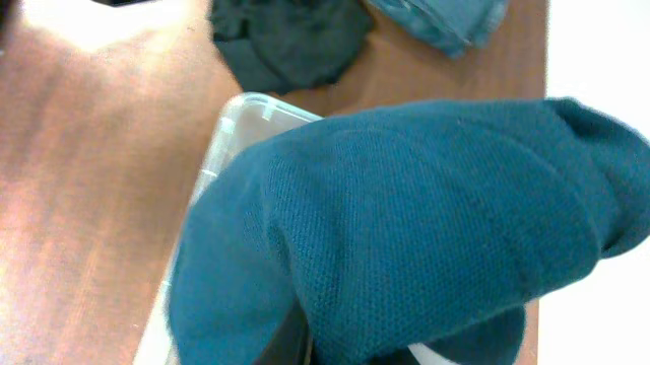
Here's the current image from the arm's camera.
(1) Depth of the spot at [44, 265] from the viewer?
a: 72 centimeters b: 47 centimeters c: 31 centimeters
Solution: c
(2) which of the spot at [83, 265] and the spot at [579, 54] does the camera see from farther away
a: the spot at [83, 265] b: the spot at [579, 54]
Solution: b
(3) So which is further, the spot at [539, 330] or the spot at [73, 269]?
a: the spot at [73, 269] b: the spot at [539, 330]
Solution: b
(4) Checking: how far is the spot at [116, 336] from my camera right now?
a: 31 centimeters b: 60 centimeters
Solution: a
